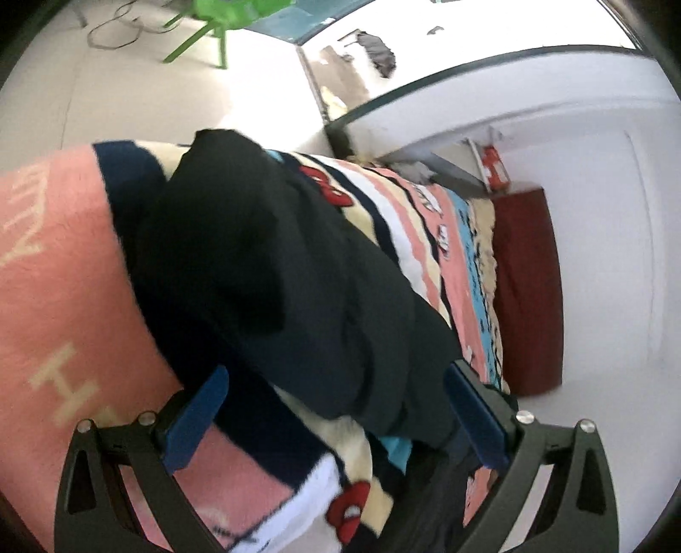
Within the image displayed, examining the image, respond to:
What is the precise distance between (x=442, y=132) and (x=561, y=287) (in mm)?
1274

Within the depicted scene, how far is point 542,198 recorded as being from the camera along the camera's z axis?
3.951 feet

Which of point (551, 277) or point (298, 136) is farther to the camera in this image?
point (551, 277)

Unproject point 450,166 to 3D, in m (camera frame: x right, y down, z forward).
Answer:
(0.575, -0.616, 1.146)

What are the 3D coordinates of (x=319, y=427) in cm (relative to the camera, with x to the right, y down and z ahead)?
(-1.2, 9.8, 16.4)

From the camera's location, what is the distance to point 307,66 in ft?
3.995

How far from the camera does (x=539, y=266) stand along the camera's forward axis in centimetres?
129.6

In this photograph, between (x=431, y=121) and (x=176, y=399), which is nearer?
(x=176, y=399)

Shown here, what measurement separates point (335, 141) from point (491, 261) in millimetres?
1132

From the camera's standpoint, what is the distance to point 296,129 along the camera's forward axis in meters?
1.046

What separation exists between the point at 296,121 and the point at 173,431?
1.305 m

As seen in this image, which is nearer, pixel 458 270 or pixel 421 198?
pixel 421 198

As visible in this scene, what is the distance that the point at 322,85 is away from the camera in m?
1.318

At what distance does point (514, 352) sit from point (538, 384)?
40.4 centimetres

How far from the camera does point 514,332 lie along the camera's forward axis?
1454 millimetres

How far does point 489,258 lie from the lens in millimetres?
1385

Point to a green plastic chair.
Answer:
(217,16)

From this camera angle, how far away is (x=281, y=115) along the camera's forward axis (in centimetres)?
97.5
